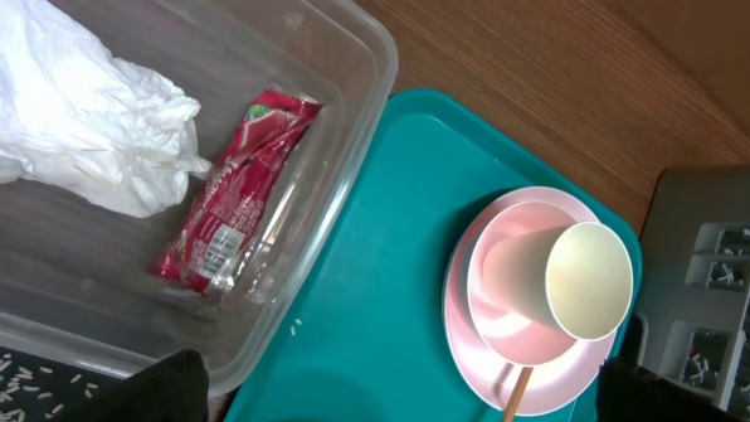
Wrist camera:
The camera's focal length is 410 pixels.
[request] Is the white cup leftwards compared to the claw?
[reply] No.
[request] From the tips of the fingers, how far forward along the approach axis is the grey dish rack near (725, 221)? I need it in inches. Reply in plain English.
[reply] Ignoring sideways offset, the grey dish rack is ahead of the fingertips along the gripper's pointing direction by 10.1 inches.
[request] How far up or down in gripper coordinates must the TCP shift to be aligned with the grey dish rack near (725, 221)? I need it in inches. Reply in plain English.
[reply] In the tool frame, the vertical correction needed to align with the grey dish rack near (725, 221) is 3.2 inches down.
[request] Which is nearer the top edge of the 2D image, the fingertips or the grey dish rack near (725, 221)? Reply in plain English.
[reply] The grey dish rack near (725, 221) is nearer the top of the 2D image than the fingertips.
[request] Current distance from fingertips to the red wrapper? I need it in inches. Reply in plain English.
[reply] Measured at the fingertips, my distance to the red wrapper is 7.3 inches.
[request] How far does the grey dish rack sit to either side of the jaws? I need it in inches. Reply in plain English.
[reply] To be in line with the grey dish rack, the fingertips should slide 11.2 inches to the right.
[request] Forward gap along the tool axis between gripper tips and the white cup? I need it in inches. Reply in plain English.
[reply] Only counting the approach direction, the white cup is forward of the fingertip plane by 5.7 inches.
